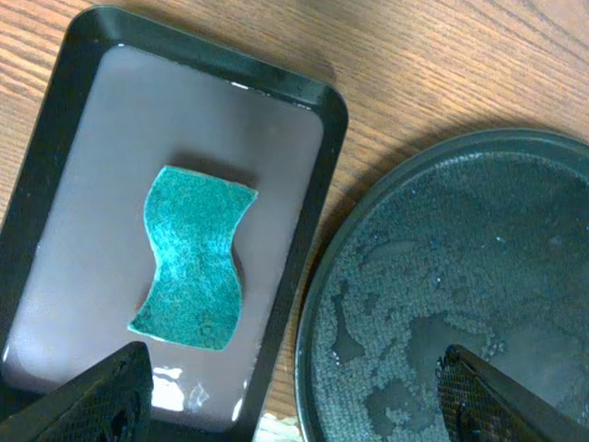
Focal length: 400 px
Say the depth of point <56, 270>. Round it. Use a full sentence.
The camera is separated from point <56, 270> by 28 cm.
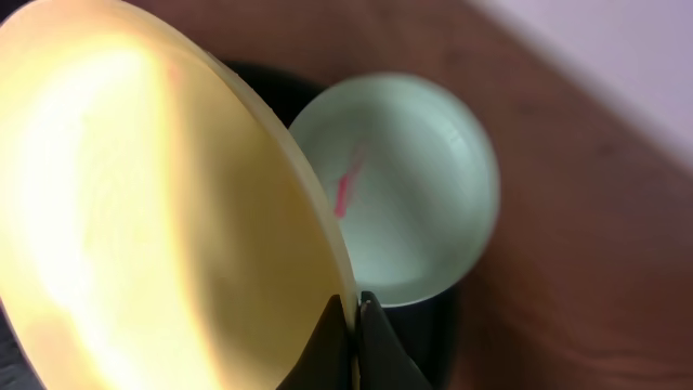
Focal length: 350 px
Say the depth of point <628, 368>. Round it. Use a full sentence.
The camera is separated from point <628, 368> by 40 cm.
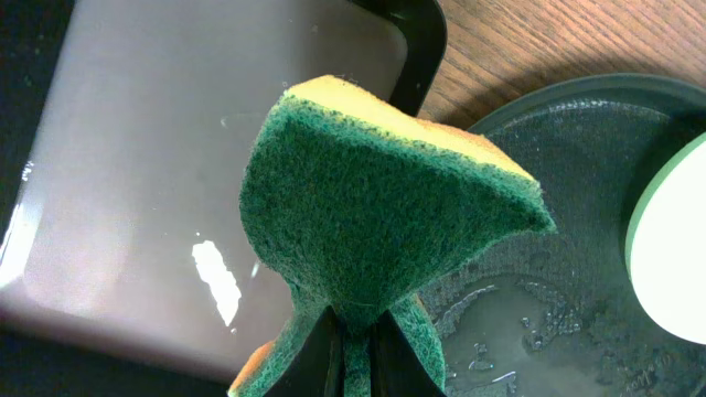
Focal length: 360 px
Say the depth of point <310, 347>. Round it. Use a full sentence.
The camera is separated from point <310, 347> by 7 cm.
